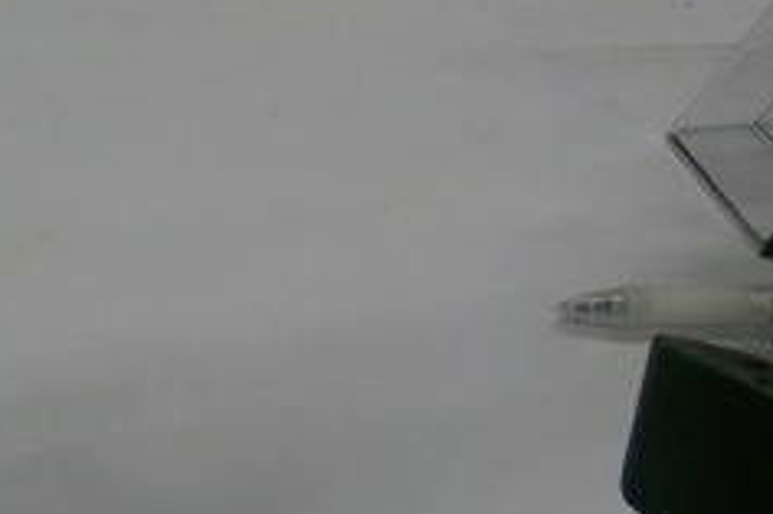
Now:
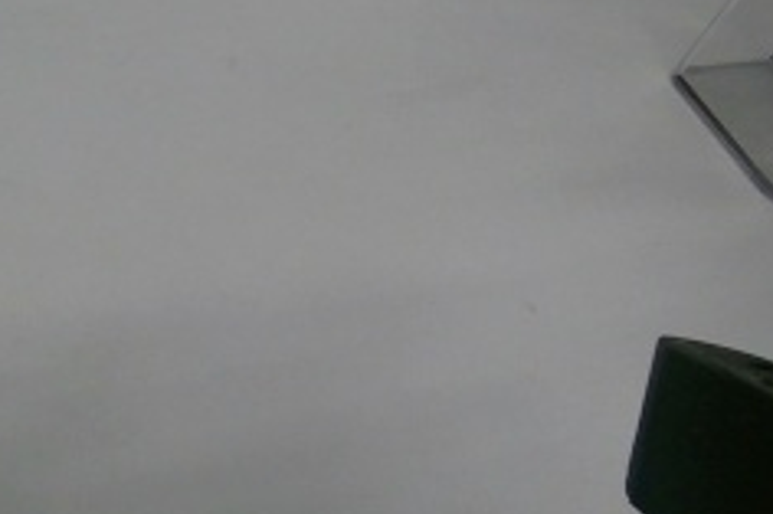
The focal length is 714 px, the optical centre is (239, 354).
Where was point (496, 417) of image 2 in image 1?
[509, 432]
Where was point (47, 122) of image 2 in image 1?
[109, 160]
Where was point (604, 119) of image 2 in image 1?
[605, 172]
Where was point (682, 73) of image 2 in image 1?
[677, 133]
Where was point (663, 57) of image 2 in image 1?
[658, 119]
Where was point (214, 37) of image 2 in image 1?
[256, 89]
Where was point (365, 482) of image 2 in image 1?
[392, 485]
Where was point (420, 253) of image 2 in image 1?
[441, 286]
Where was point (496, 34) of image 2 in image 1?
[508, 93]
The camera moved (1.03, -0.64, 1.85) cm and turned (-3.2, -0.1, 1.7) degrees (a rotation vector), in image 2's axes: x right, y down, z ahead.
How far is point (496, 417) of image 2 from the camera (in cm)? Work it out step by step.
Same point in image 1: (509, 432)
Lens distortion: small
Corrected for the turn = (509, 432) rotated by (3.2, 0.1, -1.7) degrees = (511, 384)
Parallax in y = 384 - 417 = -33 px
Pixels from centre = 384 - 354 = 30 px
Depth = (focal length · move down - pixels from centre · move ahead) / parallax = (714 · (-0.64) - 30 · 1.85) / (-33) = (-456.96 - 55.5) / (-33) = -512.46 / (-33) = 15.5 cm
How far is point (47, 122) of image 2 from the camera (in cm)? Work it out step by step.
Same point in image 1: (109, 160)
Lens distortion: small
Corrected for the turn = (109, 160) rotated by (3.2, 0.1, -1.7) degrees = (102, 121)
Parallax in x = 102 - 47 = 55 px
Pixels from centre = 102 - 239 = -137 px
Depth = (focal length · move right - pixels from centre · move ahead) / parallax = (714 · 1.03 - (-137) · 1.85) / 55 = (735.42 - (-253.45)) / 55 = 988.87 / 55 = 18.0 cm
